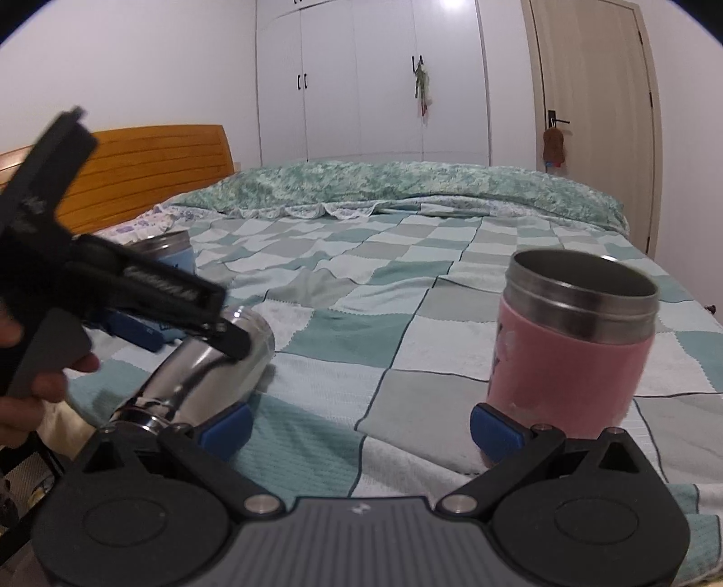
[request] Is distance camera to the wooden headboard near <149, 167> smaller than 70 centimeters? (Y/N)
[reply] N
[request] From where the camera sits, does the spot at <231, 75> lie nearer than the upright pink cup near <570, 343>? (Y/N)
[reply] N
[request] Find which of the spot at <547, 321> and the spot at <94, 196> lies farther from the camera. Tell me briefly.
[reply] The spot at <94, 196>, by depth.
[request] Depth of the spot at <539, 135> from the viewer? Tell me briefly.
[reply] Around 161.8 centimeters.
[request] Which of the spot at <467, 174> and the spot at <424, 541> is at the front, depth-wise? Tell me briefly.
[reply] The spot at <424, 541>, it seems.
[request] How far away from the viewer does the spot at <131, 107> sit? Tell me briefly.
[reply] Estimated at 121.9 centimeters.
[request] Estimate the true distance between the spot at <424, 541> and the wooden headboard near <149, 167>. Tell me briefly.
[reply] Around 197.1 centimeters, point to point.
